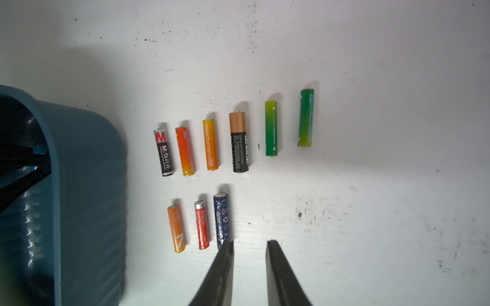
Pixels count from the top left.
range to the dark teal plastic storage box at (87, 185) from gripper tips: 12.4 centimeters
